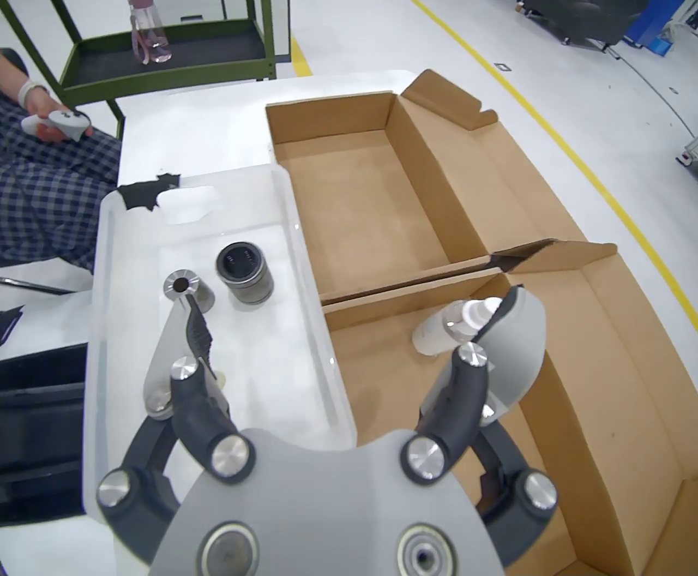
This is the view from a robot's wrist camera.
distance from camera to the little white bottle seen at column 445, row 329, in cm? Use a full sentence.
From the viewpoint of this photo, the little white bottle seen at column 445, row 329 is 23.6cm away.
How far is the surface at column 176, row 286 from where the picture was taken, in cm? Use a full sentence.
Seen from the camera, the surface at column 176, row 286 lies at a depth of 28.3cm.
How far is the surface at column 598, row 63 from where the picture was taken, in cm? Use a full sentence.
From the viewpoint of this photo, the surface at column 598, row 63 is 225.1cm away.
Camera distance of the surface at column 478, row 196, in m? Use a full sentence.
From where the picture was taken, the surface at column 478, row 196 is about 0.356m away.
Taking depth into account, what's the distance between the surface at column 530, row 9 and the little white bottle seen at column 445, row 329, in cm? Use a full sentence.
The surface at column 530, row 9 and the little white bottle seen at column 445, row 329 are 413.8cm apart.
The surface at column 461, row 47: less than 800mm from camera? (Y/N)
N
